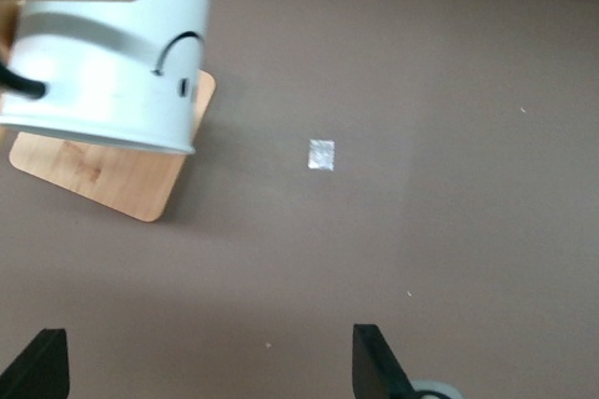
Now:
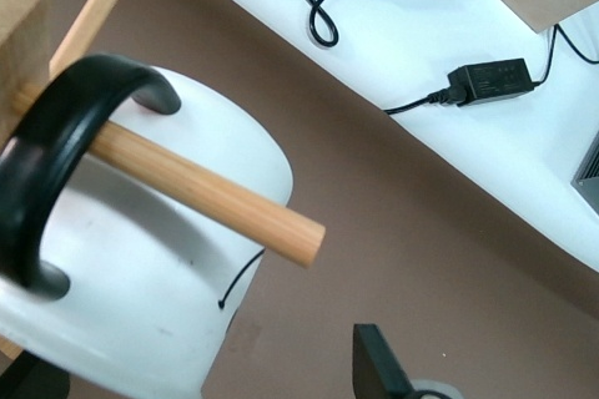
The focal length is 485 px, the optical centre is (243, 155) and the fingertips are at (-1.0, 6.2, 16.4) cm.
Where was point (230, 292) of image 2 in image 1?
[163, 64]
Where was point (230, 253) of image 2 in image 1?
[146, 36]
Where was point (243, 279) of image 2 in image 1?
[175, 55]
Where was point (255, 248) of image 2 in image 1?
[170, 30]
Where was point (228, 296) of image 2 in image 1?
[164, 67]
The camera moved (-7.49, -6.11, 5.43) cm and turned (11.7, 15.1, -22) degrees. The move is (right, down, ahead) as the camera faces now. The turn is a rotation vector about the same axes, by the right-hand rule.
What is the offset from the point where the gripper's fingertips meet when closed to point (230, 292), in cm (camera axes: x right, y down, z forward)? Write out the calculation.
Match in image 1: (163, 64)
Lens distortion: small
Without the rotation = (163, 64) rotated by (-11.7, -15.1, 22) degrees = (53, 110)
Disparity in y = 110 - 292 = -182 px
Pixels from centre = 110 - 155 = -45 px
Depth = (focal length · move down - pixels from centre · move ahead) / disparity = (485 · (-6.11) - (-45) · 5.43) / (-182) = (-2963.35 - (-244.35)) / (-182) = -2719 / (-182) = 14.9 cm
Right of the camera = (x - centre x) · depth / focal length = (230 - 243) · 14.9 / 485 = -0.4 cm
Down from the camera = (y - centre y) · depth / focal length = (292 - 155) · 14.9 / 485 = 4.2 cm
Offset = (right, down, depth) - fingertips = (-0.4, 4.2, 14.9) - (-1.0, 6.2, 16.4) = (0.6, -2.0, -1.5) cm
Between the fingers? no
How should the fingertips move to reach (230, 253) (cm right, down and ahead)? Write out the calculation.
Match in image 1: (146, 36)
Lens distortion: small
Without the rotation = (146, 36) rotated by (-11.7, -15.1, 22) degrees = (49, 77)
Disparity in x = 49 - 230 = -181 px
Pixels from centre = 49 - 243 = -194 px
Depth = (focal length · move right - pixels from centre · move ahead) / disparity = (485 · (-7.49) - (-194) · 5.43) / (-181) = (-3632.65 - (-1053.42)) / (-181) = -2579.23 / (-181) = 14.2 cm
Right of the camera = (x - centre x) · depth / focal length = (230 - 243) · 14.2 / 485 = -0.4 cm
Down from the camera = (y - centre y) · depth / focal length = (253 - 155) · 14.2 / 485 = 2.9 cm
Offset = (right, down, depth) - fingertips = (-0.4, 2.9, 14.2) - (-1.0, 6.2, 16.4) = (0.6, -3.3, -2.2) cm
Between the fingers? no
